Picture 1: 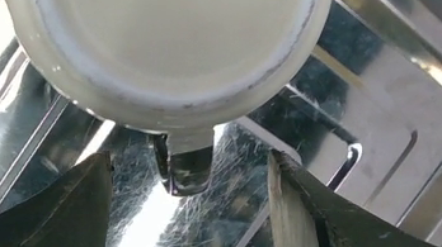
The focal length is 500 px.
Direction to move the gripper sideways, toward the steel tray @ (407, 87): right.
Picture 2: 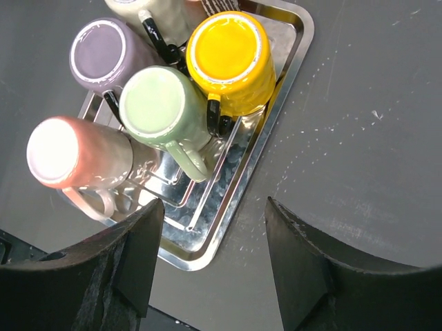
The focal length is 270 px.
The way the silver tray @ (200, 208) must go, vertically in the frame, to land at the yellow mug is up.
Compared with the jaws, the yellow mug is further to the right in the image.
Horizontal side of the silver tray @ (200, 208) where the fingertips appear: right
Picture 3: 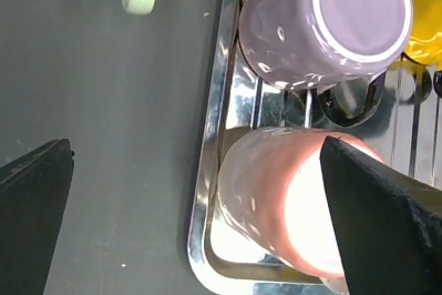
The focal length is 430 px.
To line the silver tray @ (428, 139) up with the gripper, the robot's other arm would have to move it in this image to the left.
